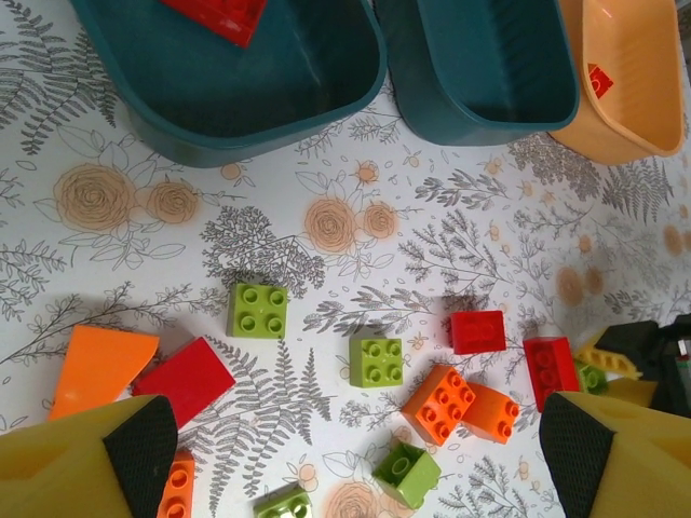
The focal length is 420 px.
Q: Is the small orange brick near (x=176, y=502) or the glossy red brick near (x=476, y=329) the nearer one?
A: The small orange brick
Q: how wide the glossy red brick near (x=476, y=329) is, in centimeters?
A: 3.1 centimeters
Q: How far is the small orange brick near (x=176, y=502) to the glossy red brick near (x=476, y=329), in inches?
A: 8.9 inches
